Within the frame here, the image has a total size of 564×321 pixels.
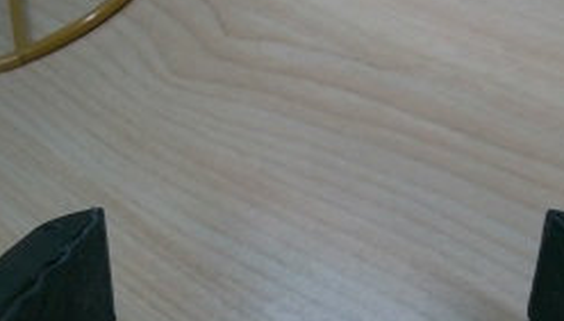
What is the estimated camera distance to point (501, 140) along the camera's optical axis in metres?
0.14

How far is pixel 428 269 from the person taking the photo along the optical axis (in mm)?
122

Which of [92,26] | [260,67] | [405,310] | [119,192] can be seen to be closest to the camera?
[405,310]

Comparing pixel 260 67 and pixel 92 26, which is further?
pixel 92 26

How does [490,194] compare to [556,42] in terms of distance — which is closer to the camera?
[490,194]

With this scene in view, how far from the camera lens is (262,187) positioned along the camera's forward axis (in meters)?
0.14

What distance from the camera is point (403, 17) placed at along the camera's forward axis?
0.582 ft

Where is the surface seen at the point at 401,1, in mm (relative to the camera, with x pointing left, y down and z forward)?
(-43, -57, 183)

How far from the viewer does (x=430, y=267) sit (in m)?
0.12

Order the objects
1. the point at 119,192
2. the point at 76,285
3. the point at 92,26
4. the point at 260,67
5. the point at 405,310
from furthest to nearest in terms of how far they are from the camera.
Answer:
1. the point at 92,26
2. the point at 260,67
3. the point at 119,192
4. the point at 405,310
5. the point at 76,285

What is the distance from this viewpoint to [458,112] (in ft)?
0.49

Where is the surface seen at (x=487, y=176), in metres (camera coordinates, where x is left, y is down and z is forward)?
(-0.056, 0.005, 0.136)

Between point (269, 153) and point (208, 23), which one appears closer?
point (269, 153)

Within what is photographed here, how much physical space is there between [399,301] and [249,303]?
0.122ft

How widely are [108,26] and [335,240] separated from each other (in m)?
0.13

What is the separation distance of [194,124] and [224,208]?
0.03 m

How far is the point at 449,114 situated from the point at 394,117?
0.63 inches

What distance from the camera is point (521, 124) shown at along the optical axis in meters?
0.14

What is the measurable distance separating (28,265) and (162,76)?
114 mm

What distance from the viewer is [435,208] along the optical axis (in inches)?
5.20

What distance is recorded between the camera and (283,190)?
0.463 feet

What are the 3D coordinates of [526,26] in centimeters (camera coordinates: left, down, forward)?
(-8.1, -4.4, 16.8)
